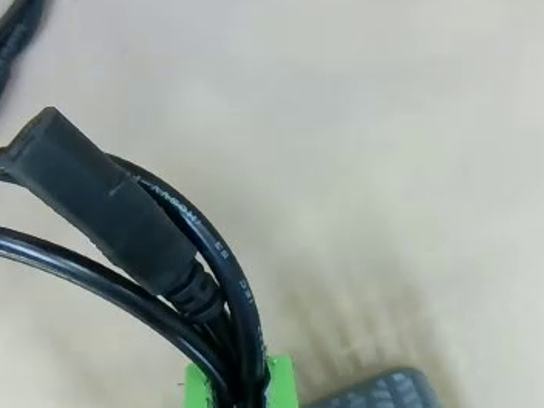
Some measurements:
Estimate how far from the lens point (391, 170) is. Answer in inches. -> about 11.5 in
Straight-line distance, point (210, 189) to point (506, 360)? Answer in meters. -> about 0.216 m
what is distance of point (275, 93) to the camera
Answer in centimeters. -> about 27.9 cm
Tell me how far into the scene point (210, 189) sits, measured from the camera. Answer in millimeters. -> about 294 mm
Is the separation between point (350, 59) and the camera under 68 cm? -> yes
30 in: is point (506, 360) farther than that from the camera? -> no
